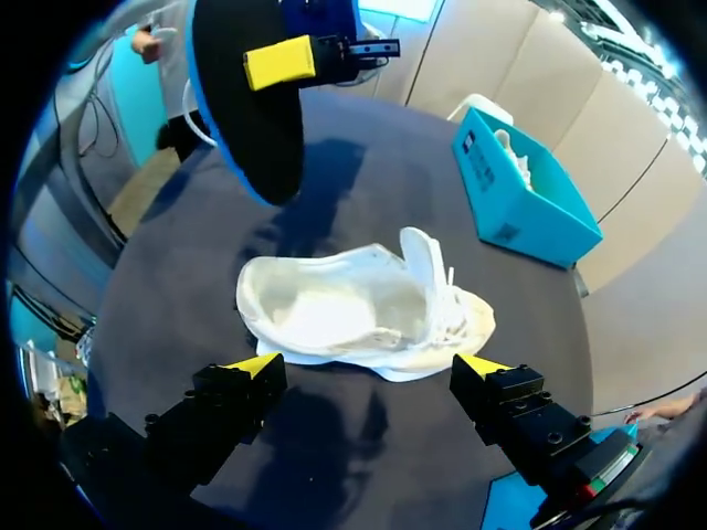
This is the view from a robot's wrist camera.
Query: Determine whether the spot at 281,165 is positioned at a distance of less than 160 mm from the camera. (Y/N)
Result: Y
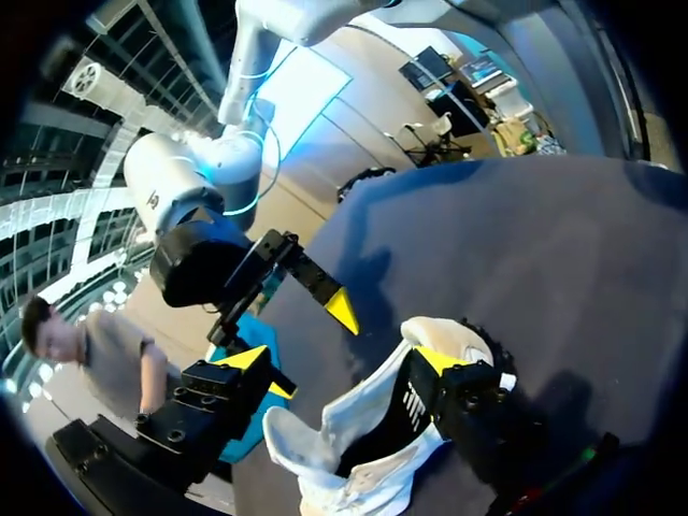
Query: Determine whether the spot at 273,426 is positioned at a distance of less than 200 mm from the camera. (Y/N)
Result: Y
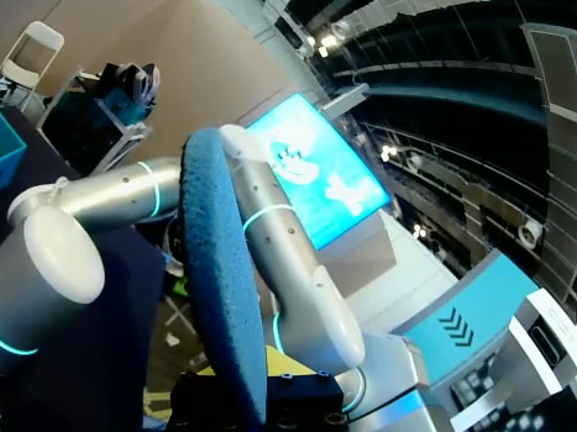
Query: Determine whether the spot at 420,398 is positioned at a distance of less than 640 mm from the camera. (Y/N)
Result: Y
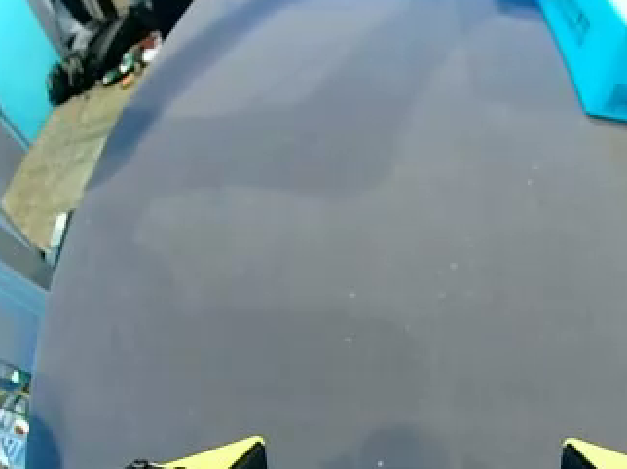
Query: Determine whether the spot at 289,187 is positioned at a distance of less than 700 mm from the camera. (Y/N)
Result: Y
